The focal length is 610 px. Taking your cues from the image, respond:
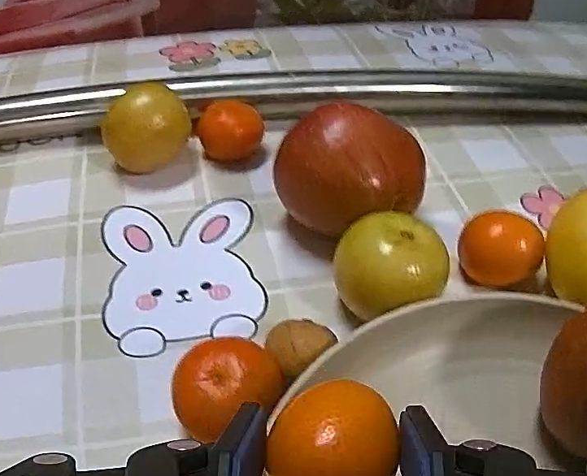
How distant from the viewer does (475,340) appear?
0.753 ft

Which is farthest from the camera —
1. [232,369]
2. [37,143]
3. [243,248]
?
[37,143]

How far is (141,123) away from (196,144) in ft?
0.163

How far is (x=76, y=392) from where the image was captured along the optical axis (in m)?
0.222

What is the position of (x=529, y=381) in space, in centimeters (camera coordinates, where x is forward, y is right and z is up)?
(22.3, 9.3, -5.6)

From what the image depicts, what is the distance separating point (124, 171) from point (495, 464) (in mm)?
272

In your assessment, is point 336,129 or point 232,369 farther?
point 336,129

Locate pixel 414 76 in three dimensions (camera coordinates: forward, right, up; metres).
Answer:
(0.369, 0.075, 0.102)

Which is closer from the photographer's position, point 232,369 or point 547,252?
point 232,369

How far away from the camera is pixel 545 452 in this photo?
203mm

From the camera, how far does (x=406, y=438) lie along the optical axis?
0.440ft

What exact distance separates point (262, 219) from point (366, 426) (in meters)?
0.174

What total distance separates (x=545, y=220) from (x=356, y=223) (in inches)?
5.13

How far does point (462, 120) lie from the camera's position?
0.383 m

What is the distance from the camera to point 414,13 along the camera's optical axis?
72.5cm

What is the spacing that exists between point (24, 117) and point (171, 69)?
123 mm

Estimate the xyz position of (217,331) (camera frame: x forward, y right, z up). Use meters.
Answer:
(0.248, -0.031, -0.038)

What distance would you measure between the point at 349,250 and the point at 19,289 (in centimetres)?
14.9

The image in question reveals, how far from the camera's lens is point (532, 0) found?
2.458 ft

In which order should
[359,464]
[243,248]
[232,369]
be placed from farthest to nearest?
[243,248] → [232,369] → [359,464]

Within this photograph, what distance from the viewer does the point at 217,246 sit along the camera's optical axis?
11.22 inches

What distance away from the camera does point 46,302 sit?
254mm

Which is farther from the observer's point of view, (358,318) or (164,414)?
(358,318)
